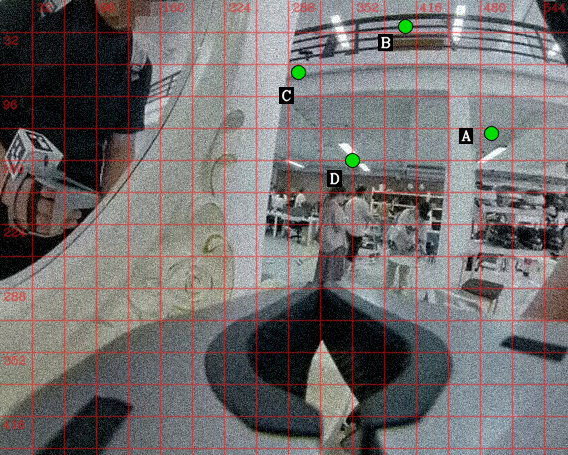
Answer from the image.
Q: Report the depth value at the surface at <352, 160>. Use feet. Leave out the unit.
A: 13.7
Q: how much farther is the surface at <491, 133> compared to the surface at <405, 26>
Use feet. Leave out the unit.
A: 1.8
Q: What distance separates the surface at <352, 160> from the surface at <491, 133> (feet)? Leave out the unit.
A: 9.3
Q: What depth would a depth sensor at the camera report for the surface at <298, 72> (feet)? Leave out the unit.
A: 6.8
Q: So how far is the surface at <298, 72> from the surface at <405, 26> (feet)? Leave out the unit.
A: 5.2
